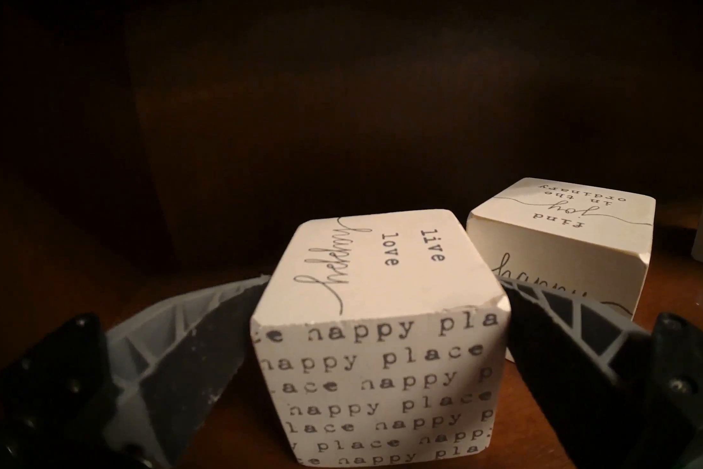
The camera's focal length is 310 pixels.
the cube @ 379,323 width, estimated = 0.071 m.
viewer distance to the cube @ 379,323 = 0.081 m.
